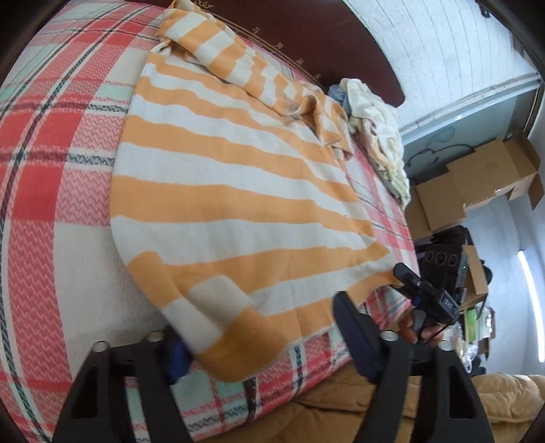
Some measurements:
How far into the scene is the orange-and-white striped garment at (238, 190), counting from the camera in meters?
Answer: 0.150 m
